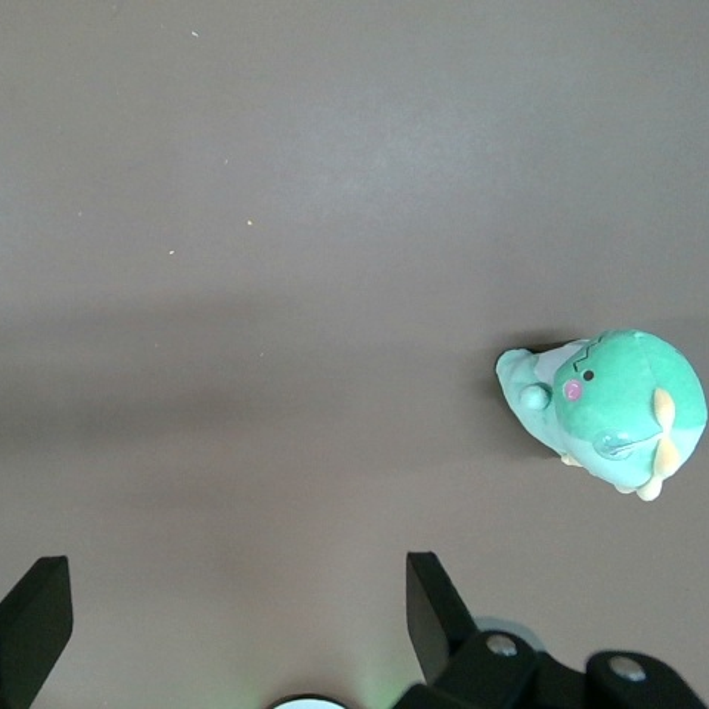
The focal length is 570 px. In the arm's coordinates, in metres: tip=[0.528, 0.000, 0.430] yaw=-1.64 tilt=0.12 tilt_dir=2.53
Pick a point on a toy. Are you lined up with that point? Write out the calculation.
Toy: pixel (616, 402)
Going straight down, the gripper lands at: (287, 324)
Offset right in the image ~ 0.248 m
Offset up in the image ~ -0.031 m
Image right, in the arm's axes = (cos(yaw), sin(yaw)) = (cos(-1.64), sin(-1.64)) = (-0.069, -0.998)
Image up, in the arm's axes = (-sin(yaw), cos(yaw)) = (0.998, -0.069)
Move = offset right * image right + offset up * image up = 0.248 * (-0.069, -0.998) + (-0.031) * (0.998, -0.069) = (-0.048, -0.245) m
Target = tip + move = (0.528, 0.000) + (-0.048, -0.245) = (0.480, -0.245) m
Length of the move = sqrt((-0.048)**2 + (-0.245)**2) = 0.250 m
Lined up (within 0.02 m)? 0.250 >= 0.02, so no
